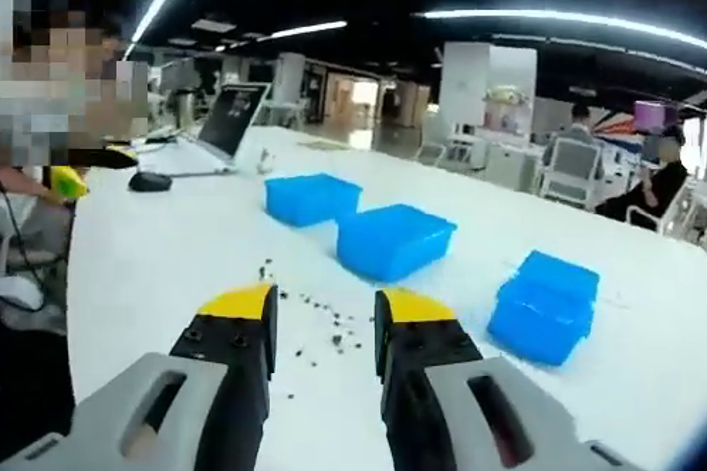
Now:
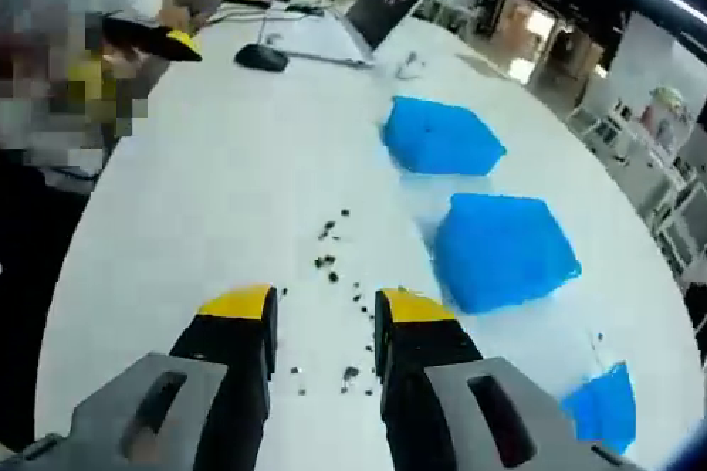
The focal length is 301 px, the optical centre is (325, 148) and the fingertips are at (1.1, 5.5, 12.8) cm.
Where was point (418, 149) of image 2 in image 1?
[296, 210]
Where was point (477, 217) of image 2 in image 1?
[361, 229]
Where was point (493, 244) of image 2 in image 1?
[379, 235]
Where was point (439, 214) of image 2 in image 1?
[333, 239]
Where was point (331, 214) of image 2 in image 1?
[259, 265]
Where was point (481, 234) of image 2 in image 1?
[370, 237]
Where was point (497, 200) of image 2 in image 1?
[369, 215]
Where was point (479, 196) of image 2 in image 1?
[354, 216]
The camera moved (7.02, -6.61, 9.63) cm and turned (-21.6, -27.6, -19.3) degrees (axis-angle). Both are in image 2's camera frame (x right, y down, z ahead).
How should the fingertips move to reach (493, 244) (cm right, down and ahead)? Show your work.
In image 1: (379, 235)
Lens distortion: too large to triangulate
Depth ≈ 25.4 cm
Right of the camera ≈ 16.7 cm
Down from the camera ≈ 9.6 cm
From the fingertips = (right, down, depth) - fingertips = (16.7, 9.6, 25.4) - (1.1, 5.5, 12.8) = (15.6, 4.1, 12.6) cm
Between the fingers? no
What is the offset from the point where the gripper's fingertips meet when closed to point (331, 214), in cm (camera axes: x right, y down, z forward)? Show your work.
In image 1: (259, 265)
Lens distortion: too large to triangulate
Depth ≈ 29.9 cm
Right of the camera = (x - centre x) · depth / focal length = (331 - 325) · 29.9 / 301 = 0.6 cm
Down from the camera = (y - centre y) · depth / focal length = (214 - 148) · 29.9 / 301 = 6.6 cm
From the fingertips = (right, down, depth) - fingertips = (0.6, 6.6, 29.9) - (1.1, 5.5, 12.8) = (-0.5, 1.1, 17.1) cm
Between the fingers? no
